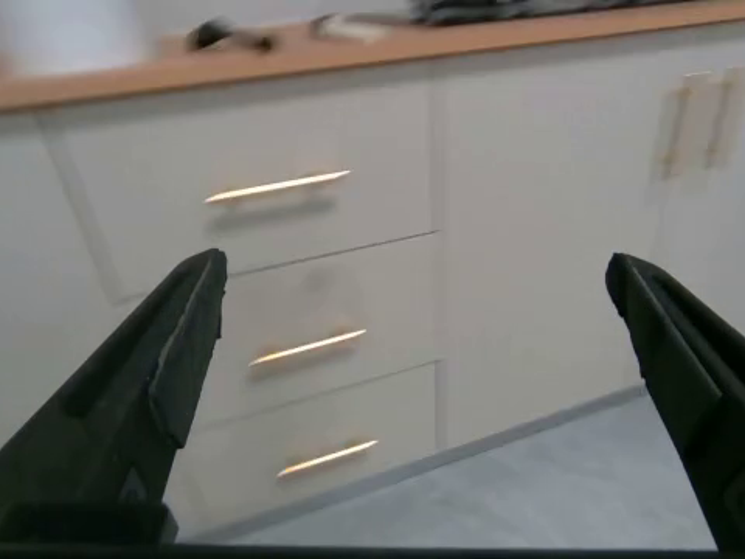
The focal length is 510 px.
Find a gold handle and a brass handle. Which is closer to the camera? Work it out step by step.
Gold handle: at (359, 449), depth ≈ 86.5 cm
Brass handle: at (693, 83), depth ≈ 73.6 cm
Comparison: 73.6 < 86.5
Closer to the camera: brass handle
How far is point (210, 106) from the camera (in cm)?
52.4
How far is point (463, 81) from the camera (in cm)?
61.7
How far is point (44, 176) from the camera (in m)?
0.502
